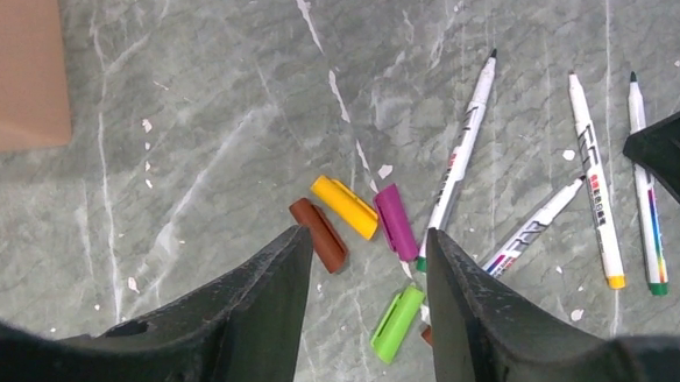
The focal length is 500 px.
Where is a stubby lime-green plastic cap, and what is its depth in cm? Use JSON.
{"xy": [397, 324], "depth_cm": 27.0}
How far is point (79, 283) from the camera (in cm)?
25.4
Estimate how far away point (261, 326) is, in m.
0.087
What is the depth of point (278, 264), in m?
0.105
